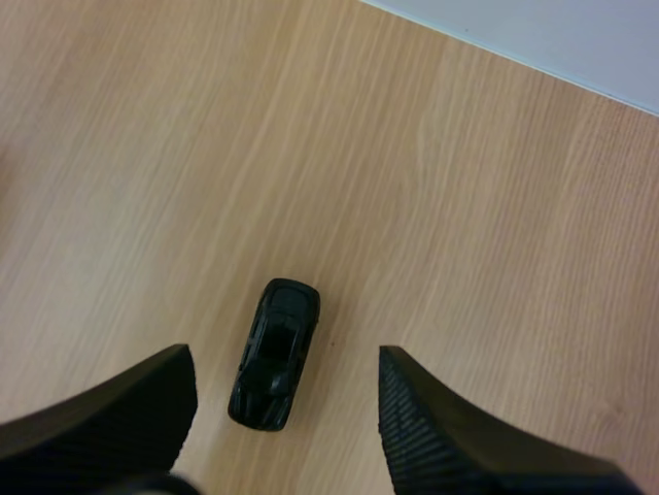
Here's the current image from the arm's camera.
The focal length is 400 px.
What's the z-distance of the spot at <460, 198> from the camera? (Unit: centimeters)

21.1

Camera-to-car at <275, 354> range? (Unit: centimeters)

17.6

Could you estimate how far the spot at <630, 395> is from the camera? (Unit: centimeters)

20.6

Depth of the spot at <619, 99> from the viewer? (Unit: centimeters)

22.2

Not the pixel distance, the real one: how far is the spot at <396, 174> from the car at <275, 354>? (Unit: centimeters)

11.0

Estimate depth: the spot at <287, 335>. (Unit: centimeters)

17.7

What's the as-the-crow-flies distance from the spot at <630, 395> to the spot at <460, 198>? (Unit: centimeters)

13.5

